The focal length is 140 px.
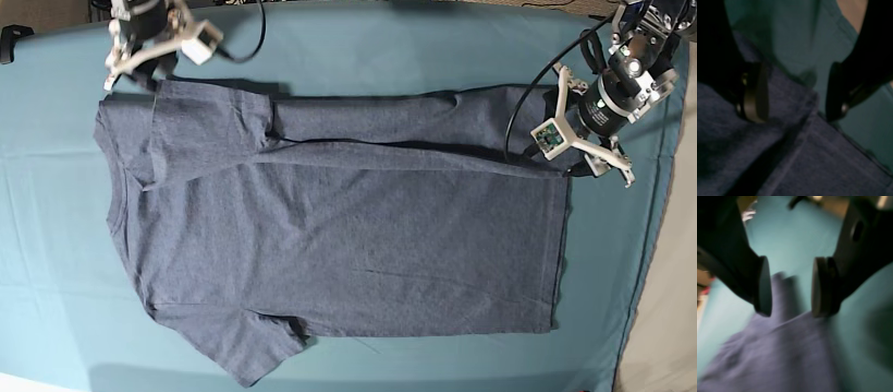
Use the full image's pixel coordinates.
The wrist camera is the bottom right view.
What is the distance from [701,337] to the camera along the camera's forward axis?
0.57 m

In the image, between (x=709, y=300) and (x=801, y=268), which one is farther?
(x=709, y=300)

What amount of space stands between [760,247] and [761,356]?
1.029 feet

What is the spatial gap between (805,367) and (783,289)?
0.392 ft

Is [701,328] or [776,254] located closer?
[776,254]

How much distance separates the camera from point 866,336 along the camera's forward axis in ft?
0.37

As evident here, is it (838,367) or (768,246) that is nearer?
(838,367)

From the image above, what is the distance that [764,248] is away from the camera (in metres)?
0.39

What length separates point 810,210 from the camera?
10.50 inches

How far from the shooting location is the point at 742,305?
359 millimetres

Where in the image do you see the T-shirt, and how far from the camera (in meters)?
[781, 343], 0.179 meters

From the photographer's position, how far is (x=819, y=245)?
0.670ft

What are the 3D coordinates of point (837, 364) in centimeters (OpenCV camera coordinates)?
(3.5, 5.8, 12.2)

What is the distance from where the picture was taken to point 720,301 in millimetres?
569

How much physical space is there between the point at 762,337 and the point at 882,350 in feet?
0.52

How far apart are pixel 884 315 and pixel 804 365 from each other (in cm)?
8.5

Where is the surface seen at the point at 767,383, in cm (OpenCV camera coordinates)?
(-3.1, 10.4, 17.1)

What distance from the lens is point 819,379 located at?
127 millimetres
